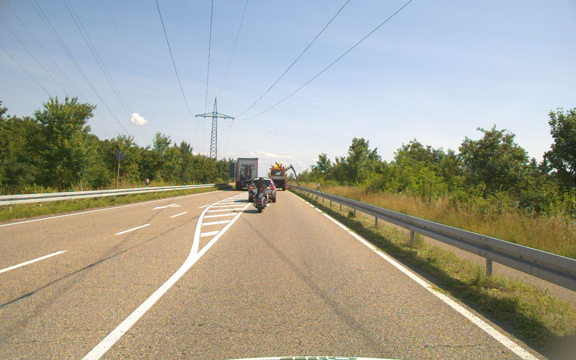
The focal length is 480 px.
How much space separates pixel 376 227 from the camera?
14.9 m

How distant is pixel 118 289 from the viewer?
6560 mm

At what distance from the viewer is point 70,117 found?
98.9 ft

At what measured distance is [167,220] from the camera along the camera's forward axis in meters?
17.5

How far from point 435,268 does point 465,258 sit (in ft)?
5.96

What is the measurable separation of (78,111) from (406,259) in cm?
2707

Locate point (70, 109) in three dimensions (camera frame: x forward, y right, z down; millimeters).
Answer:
(30581, -14021, -4038)

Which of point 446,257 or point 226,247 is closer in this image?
point 446,257

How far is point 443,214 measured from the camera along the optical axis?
18.7 metres

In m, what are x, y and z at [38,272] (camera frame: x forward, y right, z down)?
(7.80, -4.09, 1.46)

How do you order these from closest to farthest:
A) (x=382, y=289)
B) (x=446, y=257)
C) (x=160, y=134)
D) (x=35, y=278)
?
(x=382, y=289) < (x=35, y=278) < (x=446, y=257) < (x=160, y=134)

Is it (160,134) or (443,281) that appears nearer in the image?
(443,281)

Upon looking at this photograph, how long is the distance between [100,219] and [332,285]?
12758mm

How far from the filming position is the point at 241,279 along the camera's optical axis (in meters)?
7.45

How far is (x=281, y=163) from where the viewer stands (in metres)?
69.3

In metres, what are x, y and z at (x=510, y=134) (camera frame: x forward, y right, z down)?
(37.61, 16.92, -3.18)

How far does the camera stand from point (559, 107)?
83.4 ft

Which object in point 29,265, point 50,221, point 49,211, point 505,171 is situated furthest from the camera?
point 505,171

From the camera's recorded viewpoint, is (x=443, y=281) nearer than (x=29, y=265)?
Yes

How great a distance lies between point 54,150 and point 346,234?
77.2 ft

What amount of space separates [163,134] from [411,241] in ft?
155

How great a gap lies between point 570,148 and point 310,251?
67.7 feet

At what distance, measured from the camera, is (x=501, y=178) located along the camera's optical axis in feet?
112
